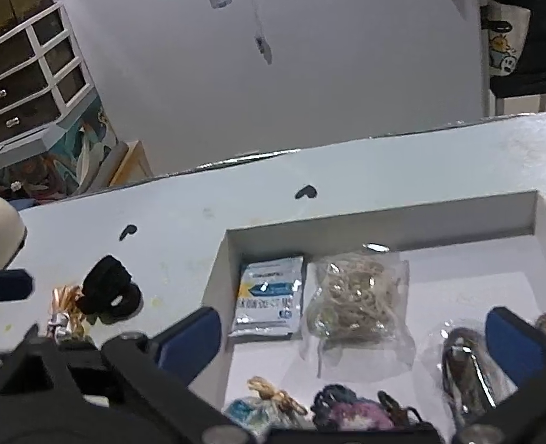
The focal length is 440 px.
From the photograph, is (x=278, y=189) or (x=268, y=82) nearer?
(x=278, y=189)

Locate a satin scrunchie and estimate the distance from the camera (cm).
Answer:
[66, 308], 48.9 cm

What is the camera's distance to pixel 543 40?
1.032 meters

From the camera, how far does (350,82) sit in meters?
1.186

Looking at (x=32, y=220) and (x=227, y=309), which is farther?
(x=32, y=220)

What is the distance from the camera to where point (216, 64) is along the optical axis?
1.203 metres

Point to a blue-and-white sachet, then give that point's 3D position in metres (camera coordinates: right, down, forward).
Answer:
[269,287], at (-0.005, 0.067, 0.446)

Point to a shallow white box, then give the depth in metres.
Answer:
(383, 216), 0.418 metres

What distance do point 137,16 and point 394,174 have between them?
967 mm

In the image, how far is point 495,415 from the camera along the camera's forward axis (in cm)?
5.6

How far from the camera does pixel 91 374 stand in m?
0.082

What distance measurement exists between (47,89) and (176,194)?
27.82 inches

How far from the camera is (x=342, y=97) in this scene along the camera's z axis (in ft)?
3.997

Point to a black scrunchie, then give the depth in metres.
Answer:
(113, 287), 0.487 metres

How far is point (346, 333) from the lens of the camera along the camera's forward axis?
1.207ft

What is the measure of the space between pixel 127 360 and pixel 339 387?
25.2 centimetres

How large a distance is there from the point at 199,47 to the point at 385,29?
526 mm

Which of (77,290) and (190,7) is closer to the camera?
(77,290)

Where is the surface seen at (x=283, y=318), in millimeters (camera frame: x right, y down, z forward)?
(8, 93, 414)

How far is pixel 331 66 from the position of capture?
1.161m

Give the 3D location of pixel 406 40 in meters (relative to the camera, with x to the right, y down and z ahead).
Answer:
(0.351, -0.497, 1.077)
